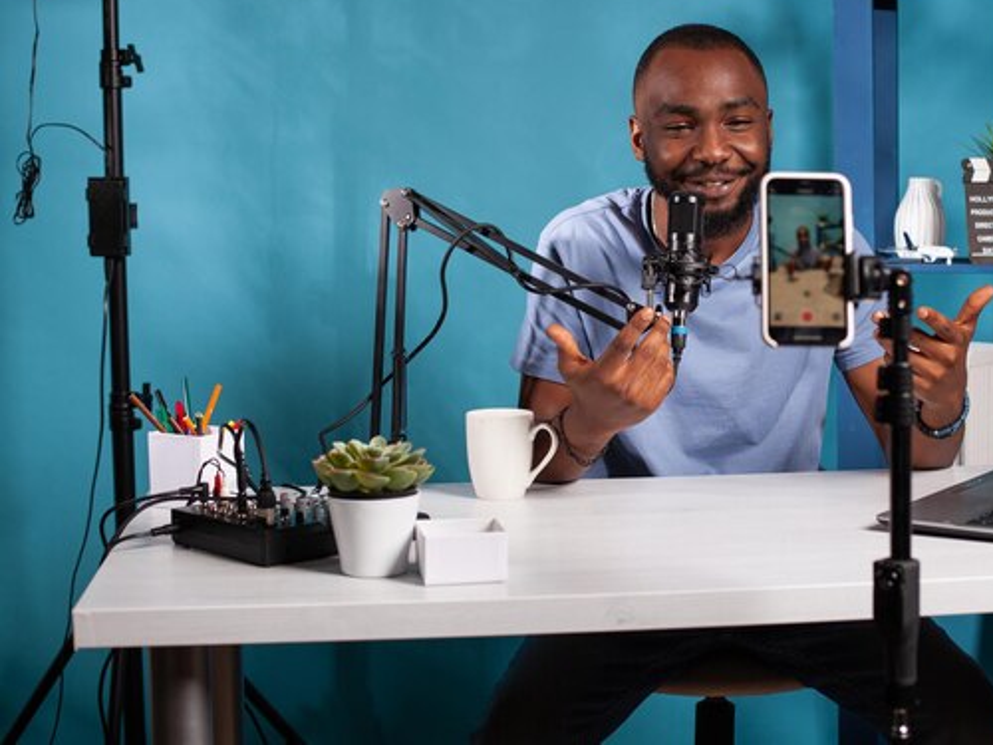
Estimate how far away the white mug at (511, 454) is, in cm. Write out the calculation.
Edge pixels: (466, 448), (557, 448)
True size ≈ 11.6 cm
Size in the image = 557 − 466 = 91 px
Focal length ≈ 1630 px
Depth = focal length × true size / size in the image = 1630 × 11.6 / 91 = 207.8 cm
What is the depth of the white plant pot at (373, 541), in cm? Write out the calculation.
Edge pixels: (327, 505), (418, 505)
True size ≈ 9.3 cm
Size in the image = 418 − 327 = 91 px
Depth = focal length × true size / size in the image = 1630 × 9.3 / 91 = 166.6 cm
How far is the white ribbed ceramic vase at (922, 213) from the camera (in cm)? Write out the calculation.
Edge pixels: (916, 176), (916, 250)
True size ≈ 14.3 cm
Size in the image = 250 − 176 = 74 px
Depth = focal length × true size / size in the image = 1630 × 14.3 / 74 = 315.0 cm
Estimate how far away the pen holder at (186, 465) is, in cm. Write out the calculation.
Edge pixels: (147, 462), (234, 462)
True size ≈ 11.1 cm
Size in the image = 234 − 147 = 87 px
Depth = focal length × true size / size in the image = 1630 × 11.1 / 87 = 208.0 cm
